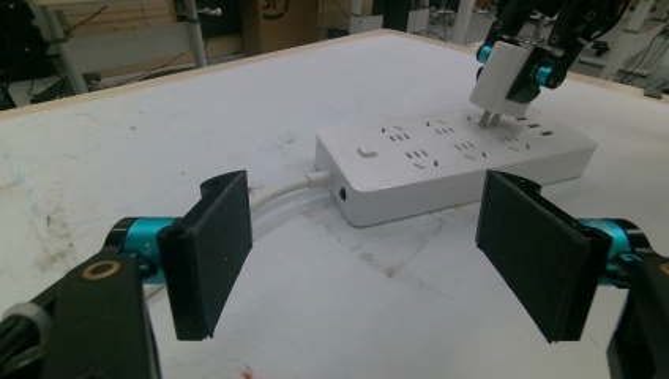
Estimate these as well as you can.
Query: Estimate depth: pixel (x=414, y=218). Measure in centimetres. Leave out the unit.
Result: 23.4
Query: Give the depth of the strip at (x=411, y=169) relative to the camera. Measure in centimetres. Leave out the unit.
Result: 23.0
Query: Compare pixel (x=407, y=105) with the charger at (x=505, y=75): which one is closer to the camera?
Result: charger at (x=505, y=75)
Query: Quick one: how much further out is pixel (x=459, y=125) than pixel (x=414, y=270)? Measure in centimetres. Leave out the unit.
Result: 8.9
